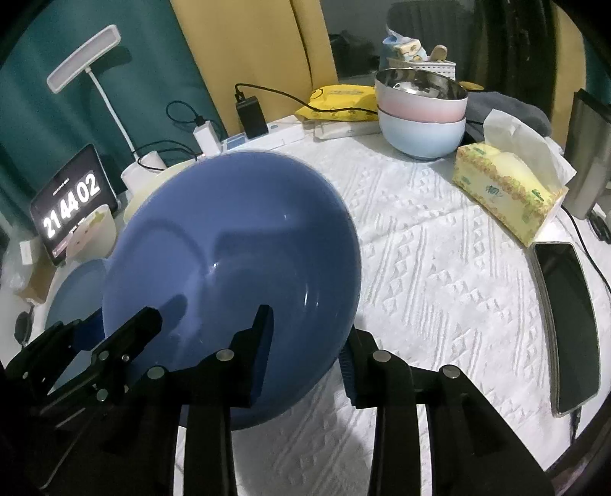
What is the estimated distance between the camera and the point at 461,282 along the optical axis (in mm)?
158

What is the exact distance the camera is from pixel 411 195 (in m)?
0.231

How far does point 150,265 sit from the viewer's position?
6.08 inches

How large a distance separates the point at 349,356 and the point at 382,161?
0.265 m

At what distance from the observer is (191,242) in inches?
6.88

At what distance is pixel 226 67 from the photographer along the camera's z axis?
29.2 cm

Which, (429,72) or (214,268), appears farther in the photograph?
(429,72)

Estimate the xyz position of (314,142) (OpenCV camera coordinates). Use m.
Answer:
(0.019, -0.172, 0.352)

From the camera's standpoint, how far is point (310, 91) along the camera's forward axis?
1.192 feet

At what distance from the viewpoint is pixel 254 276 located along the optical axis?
6.96 inches

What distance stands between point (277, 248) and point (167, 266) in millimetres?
90

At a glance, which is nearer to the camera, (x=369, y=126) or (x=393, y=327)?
(x=393, y=327)

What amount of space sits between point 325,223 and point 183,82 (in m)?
0.424

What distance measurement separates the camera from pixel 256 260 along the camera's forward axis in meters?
0.180

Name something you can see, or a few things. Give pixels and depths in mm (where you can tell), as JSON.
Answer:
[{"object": "white tablecloth", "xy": [439, 274], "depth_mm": 169}, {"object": "tissue box", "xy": [504, 187]}]

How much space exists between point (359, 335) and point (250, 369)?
46 millimetres

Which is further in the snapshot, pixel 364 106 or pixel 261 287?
pixel 364 106

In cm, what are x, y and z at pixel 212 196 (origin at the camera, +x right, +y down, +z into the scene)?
(-6.7, -4.0, 16.5)
